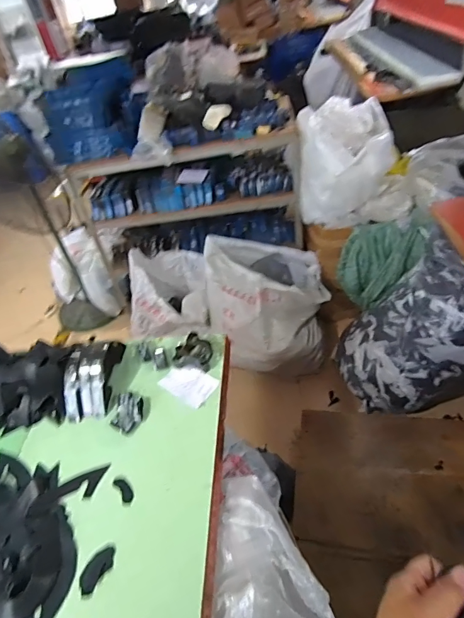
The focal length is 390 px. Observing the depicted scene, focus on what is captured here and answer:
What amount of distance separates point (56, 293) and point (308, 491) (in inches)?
78.25

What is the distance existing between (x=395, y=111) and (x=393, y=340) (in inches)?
43.68

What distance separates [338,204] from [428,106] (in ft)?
2.044

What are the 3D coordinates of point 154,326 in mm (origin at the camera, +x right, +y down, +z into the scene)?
(-392, 89, 1933)

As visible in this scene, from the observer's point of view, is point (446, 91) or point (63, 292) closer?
point (446, 91)

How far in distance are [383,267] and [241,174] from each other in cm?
80.6

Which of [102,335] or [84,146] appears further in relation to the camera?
[102,335]

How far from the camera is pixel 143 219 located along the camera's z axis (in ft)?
6.430

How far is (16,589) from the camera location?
739 millimetres

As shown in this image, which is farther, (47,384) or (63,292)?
(63,292)

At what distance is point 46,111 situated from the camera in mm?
1710

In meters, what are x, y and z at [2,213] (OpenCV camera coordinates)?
(-1.279, -0.537, 2.109)

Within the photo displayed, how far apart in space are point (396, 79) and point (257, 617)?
203.5cm

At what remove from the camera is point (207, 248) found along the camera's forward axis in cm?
190.1

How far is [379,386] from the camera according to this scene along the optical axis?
5.341ft

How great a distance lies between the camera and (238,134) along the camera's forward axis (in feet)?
5.471

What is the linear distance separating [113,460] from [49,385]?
315 mm

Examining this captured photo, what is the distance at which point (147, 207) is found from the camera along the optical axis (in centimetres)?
190.4

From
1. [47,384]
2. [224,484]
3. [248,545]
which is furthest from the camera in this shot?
[47,384]

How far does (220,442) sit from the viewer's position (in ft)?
3.136

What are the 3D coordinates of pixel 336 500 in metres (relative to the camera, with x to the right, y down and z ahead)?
(0.392, 0.719, 1.473)

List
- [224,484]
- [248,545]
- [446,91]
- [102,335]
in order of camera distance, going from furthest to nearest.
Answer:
[102,335] → [446,91] → [224,484] → [248,545]

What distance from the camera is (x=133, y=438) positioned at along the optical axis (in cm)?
96.7
